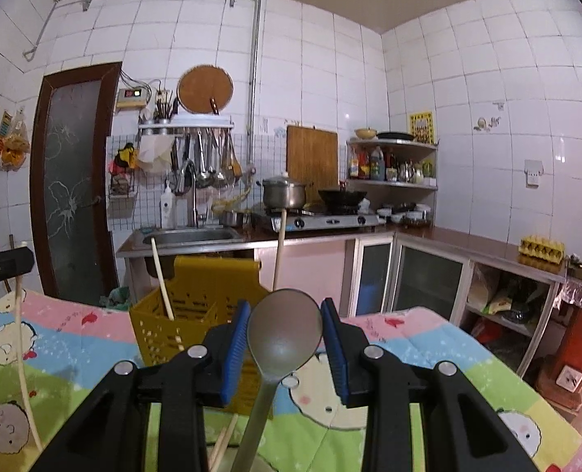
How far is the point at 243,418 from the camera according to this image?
226 millimetres

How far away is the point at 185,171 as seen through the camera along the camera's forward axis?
1.246 meters

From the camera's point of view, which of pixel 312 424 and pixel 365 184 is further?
pixel 365 184

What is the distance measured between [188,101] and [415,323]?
5.308 feet

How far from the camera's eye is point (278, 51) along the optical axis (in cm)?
152.5

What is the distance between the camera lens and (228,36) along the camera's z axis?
133.8 cm

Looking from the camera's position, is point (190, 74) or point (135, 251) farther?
point (190, 74)

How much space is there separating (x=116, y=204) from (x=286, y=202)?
1050 millimetres

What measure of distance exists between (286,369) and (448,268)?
4.456 feet

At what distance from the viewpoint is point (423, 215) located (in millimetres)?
1696

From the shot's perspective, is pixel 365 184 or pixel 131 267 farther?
pixel 365 184

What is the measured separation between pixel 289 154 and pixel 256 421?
173.7 centimetres

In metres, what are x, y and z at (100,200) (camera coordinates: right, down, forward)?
(-1.175, -0.222, 1.221)

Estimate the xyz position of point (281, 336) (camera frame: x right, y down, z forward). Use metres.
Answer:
(-0.004, 0.046, 0.108)

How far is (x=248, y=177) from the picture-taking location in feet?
5.132

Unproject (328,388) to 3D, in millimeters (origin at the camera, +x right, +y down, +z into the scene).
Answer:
(48, 190, 272)

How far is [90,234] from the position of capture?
1.235 metres

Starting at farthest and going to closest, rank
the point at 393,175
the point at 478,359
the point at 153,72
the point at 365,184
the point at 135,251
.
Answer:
the point at 365,184 → the point at 393,175 → the point at 153,72 → the point at 135,251 → the point at 478,359

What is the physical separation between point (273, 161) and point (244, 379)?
1593 millimetres

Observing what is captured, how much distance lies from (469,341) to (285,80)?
187.1cm

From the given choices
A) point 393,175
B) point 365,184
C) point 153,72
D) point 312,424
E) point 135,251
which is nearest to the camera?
point 312,424

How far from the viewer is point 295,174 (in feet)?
5.720

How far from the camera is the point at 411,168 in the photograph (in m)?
1.711
